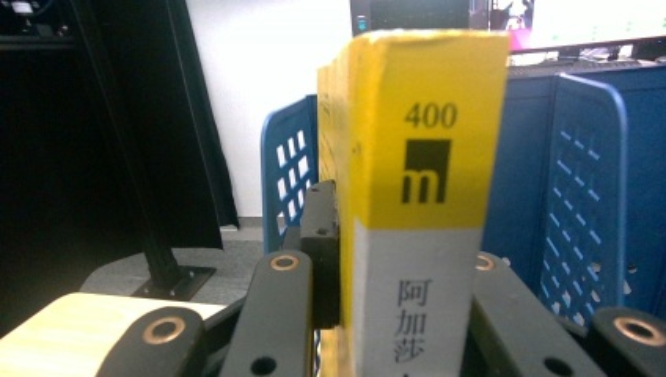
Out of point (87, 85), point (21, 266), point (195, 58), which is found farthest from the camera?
point (195, 58)

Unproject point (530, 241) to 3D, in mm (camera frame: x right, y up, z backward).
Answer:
(147, -40, -252)

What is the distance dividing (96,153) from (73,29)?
18.12 inches

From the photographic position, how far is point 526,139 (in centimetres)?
22.4

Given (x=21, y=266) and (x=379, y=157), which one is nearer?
(x=379, y=157)

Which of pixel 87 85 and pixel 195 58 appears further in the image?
pixel 195 58

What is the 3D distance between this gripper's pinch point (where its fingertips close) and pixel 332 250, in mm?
36

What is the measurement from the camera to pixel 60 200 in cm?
125.6

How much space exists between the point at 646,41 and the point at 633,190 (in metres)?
1.683

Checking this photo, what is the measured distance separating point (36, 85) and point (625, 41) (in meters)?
2.247

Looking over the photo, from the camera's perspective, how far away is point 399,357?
0.179 feet

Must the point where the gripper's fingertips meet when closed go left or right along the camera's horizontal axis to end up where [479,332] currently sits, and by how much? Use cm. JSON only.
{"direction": "right", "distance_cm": 1.7}

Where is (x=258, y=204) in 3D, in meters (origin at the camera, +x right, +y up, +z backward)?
(-0.432, -0.100, -2.001)

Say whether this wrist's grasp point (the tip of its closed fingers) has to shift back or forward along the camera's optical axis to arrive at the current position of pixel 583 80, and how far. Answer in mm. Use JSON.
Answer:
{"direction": "forward", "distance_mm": 60}

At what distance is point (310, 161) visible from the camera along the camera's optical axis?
25.2 centimetres

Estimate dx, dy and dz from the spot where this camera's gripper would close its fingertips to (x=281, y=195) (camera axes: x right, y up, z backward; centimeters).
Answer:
(-4.2, 0.1, -11.6)

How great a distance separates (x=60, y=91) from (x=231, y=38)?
78.1 cm

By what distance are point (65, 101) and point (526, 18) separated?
6.171 ft

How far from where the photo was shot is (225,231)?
81.46 inches

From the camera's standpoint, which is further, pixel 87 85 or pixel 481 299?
pixel 87 85

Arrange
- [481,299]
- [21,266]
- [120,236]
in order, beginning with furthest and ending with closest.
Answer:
[120,236] → [21,266] → [481,299]

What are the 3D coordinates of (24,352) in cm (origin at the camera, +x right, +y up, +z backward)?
(-38.7, -20.7, -42.8)

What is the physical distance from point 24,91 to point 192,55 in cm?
73.9

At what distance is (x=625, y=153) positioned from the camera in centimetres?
13.9

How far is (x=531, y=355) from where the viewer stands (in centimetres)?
5.1

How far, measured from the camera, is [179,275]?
1.624 metres

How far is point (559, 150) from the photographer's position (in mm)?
206
